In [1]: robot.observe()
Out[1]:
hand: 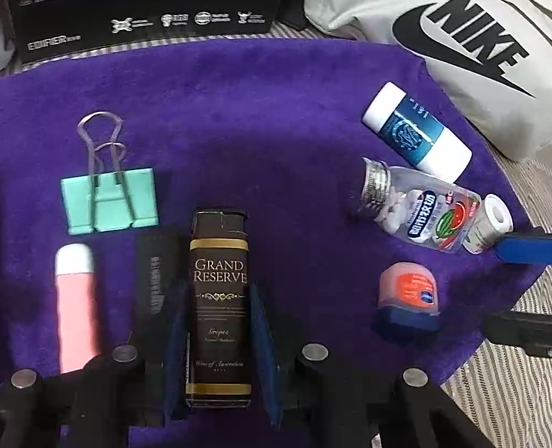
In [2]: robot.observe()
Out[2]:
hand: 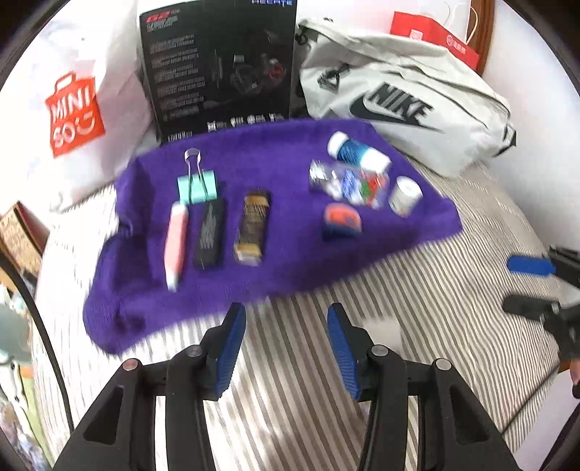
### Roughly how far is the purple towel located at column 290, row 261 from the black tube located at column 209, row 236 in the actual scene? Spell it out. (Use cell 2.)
Eight centimetres.

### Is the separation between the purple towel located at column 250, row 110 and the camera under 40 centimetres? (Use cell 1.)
Yes.

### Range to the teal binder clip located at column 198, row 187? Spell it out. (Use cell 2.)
Twenty-one centimetres.

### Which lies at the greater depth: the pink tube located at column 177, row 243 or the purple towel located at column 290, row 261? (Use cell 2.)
The pink tube.

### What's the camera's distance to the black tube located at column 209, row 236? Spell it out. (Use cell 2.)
Eighteen centimetres.

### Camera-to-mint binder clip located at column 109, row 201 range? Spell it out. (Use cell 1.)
Thirteen centimetres.

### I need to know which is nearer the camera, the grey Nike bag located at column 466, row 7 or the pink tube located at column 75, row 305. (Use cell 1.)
The pink tube.

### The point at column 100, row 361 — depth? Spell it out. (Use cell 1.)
Seven centimetres.

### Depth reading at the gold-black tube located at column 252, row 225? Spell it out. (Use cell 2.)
Nineteen centimetres.

